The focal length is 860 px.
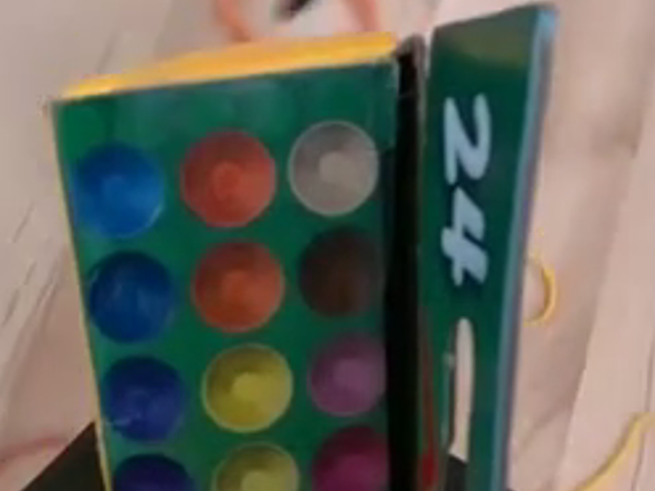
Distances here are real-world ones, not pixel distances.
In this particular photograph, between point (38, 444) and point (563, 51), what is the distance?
247 mm

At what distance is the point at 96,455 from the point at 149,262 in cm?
2.7

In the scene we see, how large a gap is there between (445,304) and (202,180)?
0.02 metres

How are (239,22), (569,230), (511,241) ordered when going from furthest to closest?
1. (569,230)
2. (239,22)
3. (511,241)

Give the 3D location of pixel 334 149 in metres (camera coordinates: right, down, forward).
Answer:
(0.000, -0.008, 0.071)

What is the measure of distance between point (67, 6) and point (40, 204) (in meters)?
0.07

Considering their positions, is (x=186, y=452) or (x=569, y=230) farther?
(x=569, y=230)

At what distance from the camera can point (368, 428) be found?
0.246ft

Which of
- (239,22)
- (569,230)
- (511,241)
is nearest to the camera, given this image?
(511,241)

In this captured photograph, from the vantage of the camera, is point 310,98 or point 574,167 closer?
point 310,98

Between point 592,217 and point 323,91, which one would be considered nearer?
point 323,91

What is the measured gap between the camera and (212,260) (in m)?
0.07

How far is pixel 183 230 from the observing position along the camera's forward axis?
0.07 metres

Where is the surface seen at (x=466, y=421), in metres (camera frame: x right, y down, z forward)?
(0.010, 0.013, 0.064)

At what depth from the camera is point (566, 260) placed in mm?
334

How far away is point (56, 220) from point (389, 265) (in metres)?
0.22

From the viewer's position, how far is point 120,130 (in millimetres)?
68

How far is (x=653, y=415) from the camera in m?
0.33

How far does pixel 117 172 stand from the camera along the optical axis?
0.225ft

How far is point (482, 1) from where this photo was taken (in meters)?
0.35

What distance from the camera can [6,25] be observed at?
283 mm

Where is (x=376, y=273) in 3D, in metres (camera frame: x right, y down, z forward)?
(0.004, 0.002, 0.073)
